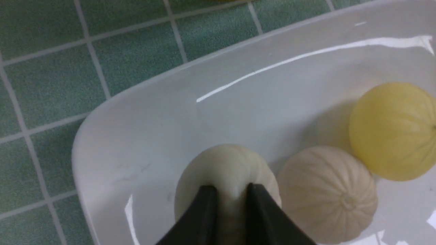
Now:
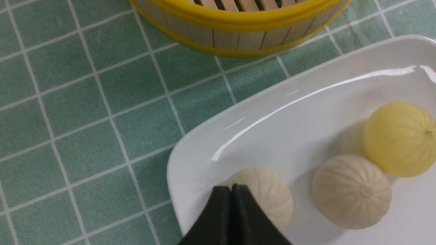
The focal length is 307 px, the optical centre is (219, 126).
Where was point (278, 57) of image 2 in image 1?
[249, 4]
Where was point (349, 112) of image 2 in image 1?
[334, 89]
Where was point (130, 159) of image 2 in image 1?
[28, 127]
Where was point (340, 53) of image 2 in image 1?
[331, 9]
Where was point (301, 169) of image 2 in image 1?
[264, 160]
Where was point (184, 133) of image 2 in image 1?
[108, 97]
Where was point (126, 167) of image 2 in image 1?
[22, 139]
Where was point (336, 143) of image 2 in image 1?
[312, 128]
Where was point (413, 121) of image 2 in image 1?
[418, 110]
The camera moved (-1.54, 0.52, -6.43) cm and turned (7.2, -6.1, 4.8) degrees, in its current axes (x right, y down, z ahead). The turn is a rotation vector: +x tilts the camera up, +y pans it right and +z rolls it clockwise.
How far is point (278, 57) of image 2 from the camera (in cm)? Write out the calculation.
In image 1: (249, 4)
Lens distortion: small
With the camera's turn undone = (249, 4) rotated by (-7.2, 6.1, -4.8) degrees = (272, 42)
Disparity in y = 42 - 57 = -15 px
Pixels from centre = 42 - 126 = -84 px
Depth = (focal length · move down - pixels from centre · move ahead) / disparity = (307 · 0.52 - (-84) · (-6.43)) / (-15) = (159.64 - 540.12) / (-15) = -380.48 / (-15) = 25.4 cm
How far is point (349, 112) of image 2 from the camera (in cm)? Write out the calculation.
In image 1: (334, 89)
Lens distortion: small
With the camera's turn undone = (334, 89) rotated by (-7.2, 6.1, -4.8) degrees = (370, 116)
Disparity in x = 370 - 349 = 21 px
Pixels from centre = 370 - 219 = 151 px
Depth = (focal length · move right - pixels from centre · move ahead) / disparity = (307 · (-1.54) - 151 · (-6.43)) / 21 = (-472.78 - (-970.93)) / 21 = 498.15 / 21 = 23.7 cm
